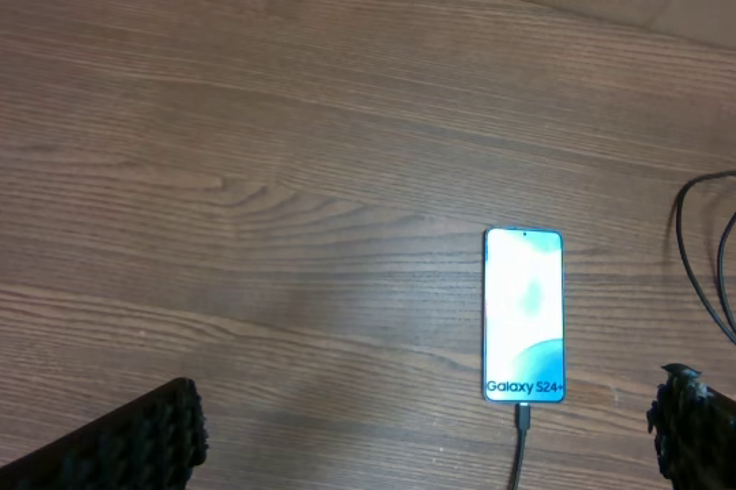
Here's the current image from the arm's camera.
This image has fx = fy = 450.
how far the phone at (525, 347) from gripper fingers
32.4 cm, roughly.
